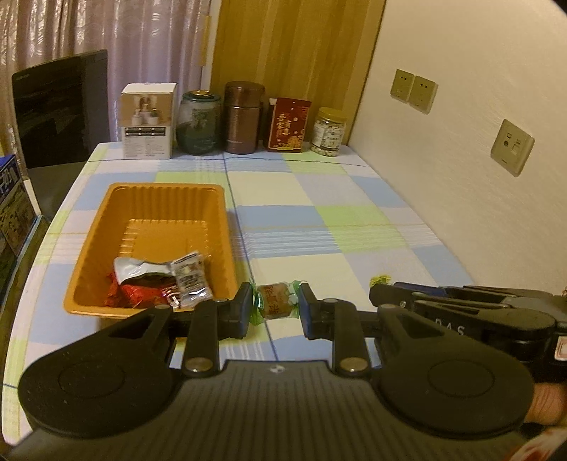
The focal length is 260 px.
<question>Pixel [190, 168] is how far from pixel [82, 189]?
[A] 12.6cm [B] 2.6cm [C] 27.6cm [D] 5.8cm</question>
<answer>C</answer>
<question>What's nearer the camera in this picture, pixel [82, 189] or pixel [433, 300]?
[A] pixel [433, 300] [B] pixel [82, 189]</question>
<answer>A</answer>
<question>I'm checking: pixel [190, 134] further than 28cm from the camera?
[A] Yes [B] No</question>
<answer>A</answer>
<question>I wonder if pixel [472, 127] is further away from the camera than pixel [153, 95].
[A] No [B] Yes</question>
<answer>A</answer>
